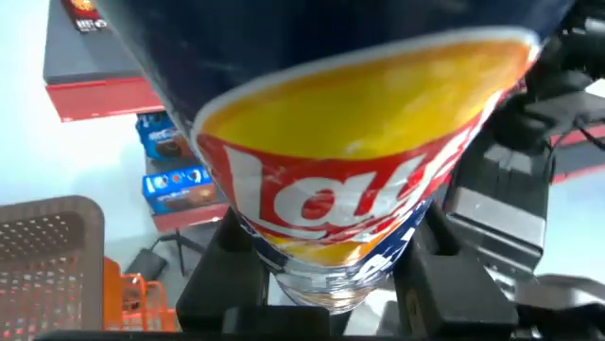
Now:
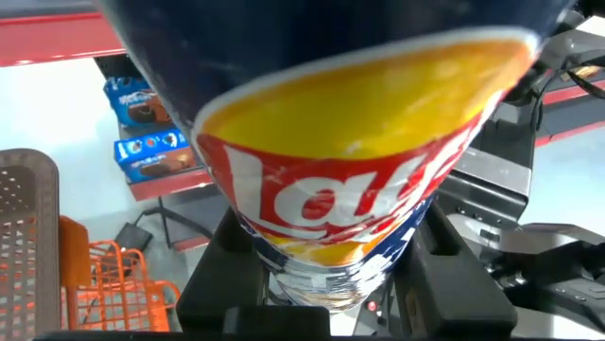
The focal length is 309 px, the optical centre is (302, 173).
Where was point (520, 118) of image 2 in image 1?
[533, 168]
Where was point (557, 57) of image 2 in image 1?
[567, 113]
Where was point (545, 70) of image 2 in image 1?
[556, 125]
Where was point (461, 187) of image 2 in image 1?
[475, 234]
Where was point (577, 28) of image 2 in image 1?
[585, 90]
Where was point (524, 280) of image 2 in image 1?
[540, 336]
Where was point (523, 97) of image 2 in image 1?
[535, 147]
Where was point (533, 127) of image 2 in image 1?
[544, 177]
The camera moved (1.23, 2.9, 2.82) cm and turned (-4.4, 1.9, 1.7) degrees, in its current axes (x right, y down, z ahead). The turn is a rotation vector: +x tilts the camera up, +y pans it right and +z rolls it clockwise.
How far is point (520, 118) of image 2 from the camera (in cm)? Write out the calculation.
Same point in image 1: (533, 168)
Lens distortion: small
Without the rotation = (533, 168) rotated by (4.4, -1.9, -1.7) degrees = (518, 138)
Disparity in y = 138 - 118 = 20 px
Pixels from centre = 138 - 173 = -35 px
Depth = (focal length * move down - pixels from centre * move ahead) / disparity = (309 * 2.9 - (-35) * 2.82) / 20 = (896.1 - (-98.7)) / 20 = 994.8 / 20 = 49.7 cm
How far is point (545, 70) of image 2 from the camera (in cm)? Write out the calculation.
Same point in image 1: (556, 125)
Lens distortion: small
Without the rotation = (556, 125) rotated by (4.4, -1.9, -1.7) degrees = (541, 95)
Disparity in y = 95 - 70 = 25 px
Pixels from centre = 95 - 173 = -78 px
Depth = (focal length * move down - pixels from centre * move ahead) / disparity = (309 * 2.9 - (-78) * 2.82) / 25 = (896.1 - (-219.96)) / 25 = 1116.06 / 25 = 44.6 cm
